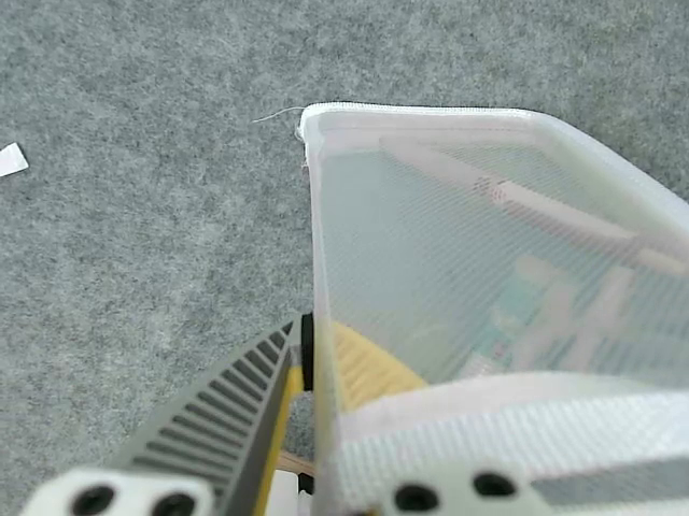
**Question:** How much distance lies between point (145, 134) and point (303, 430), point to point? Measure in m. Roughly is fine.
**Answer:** About 0.17 meters

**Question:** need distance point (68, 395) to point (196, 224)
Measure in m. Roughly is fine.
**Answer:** About 0.12 meters

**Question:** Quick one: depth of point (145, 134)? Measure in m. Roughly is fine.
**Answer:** About 0.23 meters

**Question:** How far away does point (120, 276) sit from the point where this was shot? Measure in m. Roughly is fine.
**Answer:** About 0.23 meters

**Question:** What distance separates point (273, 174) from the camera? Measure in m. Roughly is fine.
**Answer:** About 0.23 meters

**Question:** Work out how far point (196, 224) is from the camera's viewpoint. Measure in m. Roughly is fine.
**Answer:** About 0.23 meters

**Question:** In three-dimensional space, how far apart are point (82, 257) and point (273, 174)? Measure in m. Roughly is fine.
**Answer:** About 0.10 meters

